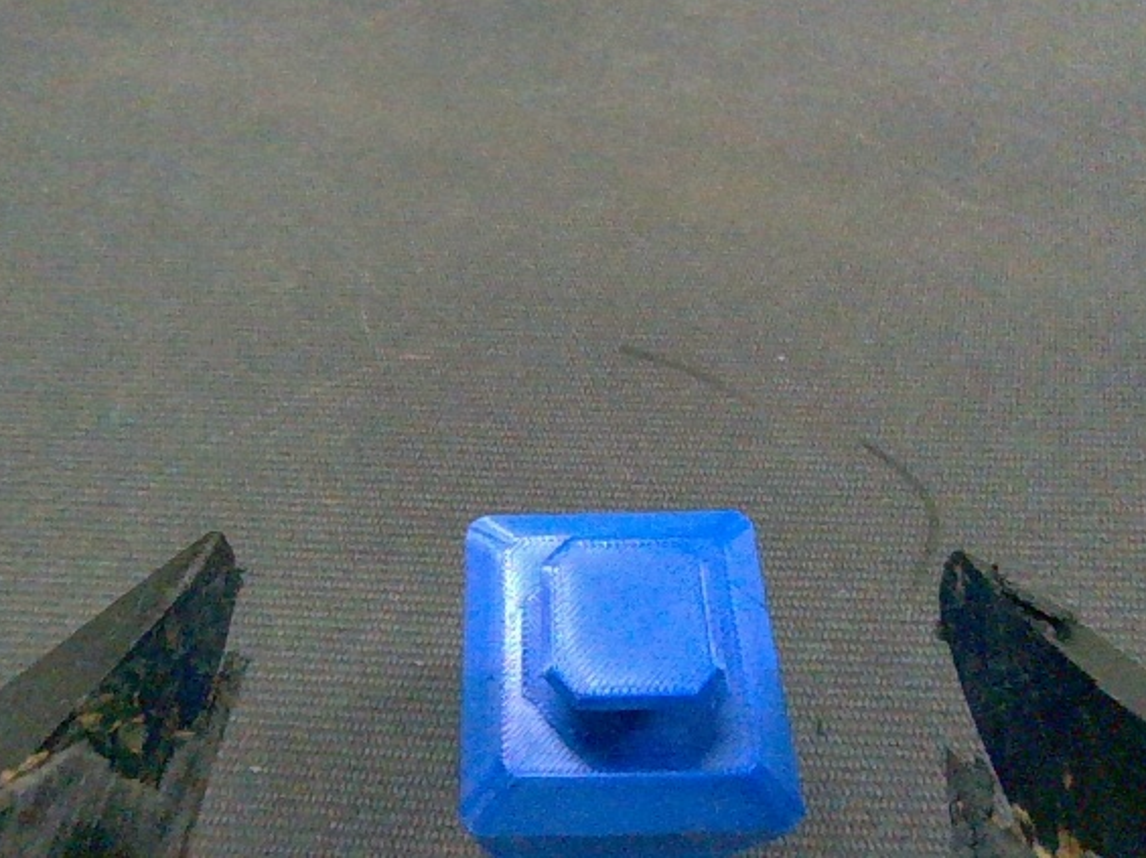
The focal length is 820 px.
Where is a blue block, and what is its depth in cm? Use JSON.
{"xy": [623, 721], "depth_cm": 10.6}
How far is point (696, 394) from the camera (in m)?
0.232
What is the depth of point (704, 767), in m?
0.105
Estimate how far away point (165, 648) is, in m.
0.082
